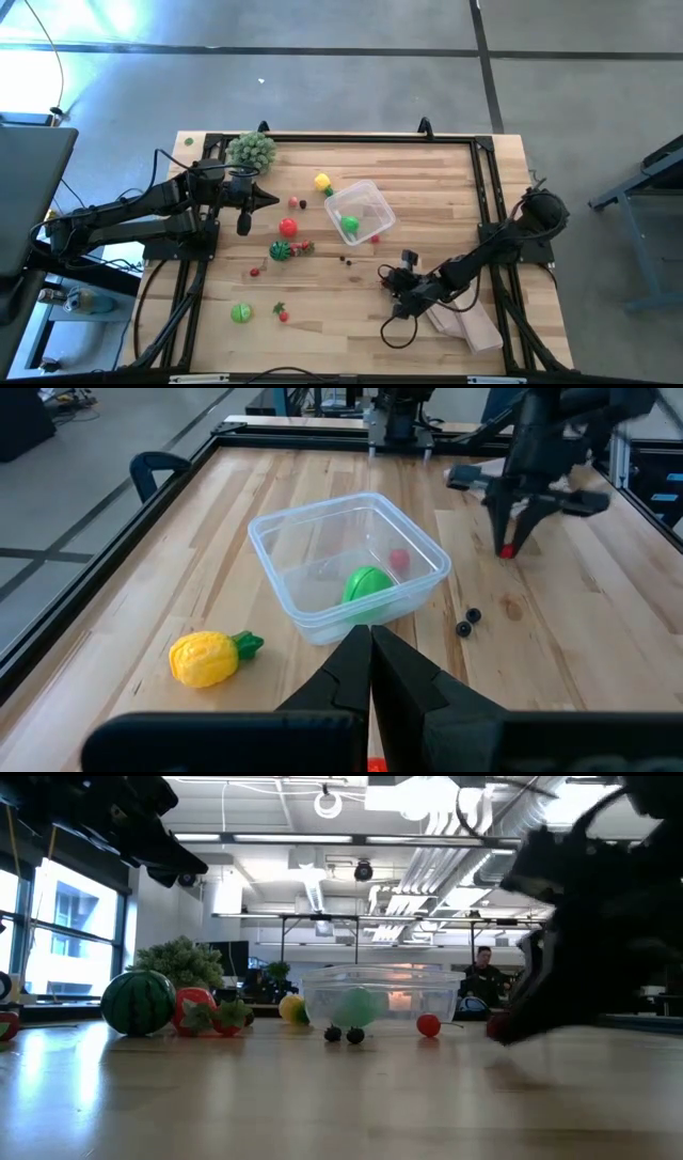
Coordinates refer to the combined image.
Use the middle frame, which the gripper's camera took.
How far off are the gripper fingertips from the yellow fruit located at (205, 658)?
Approximately 0.223 meters.
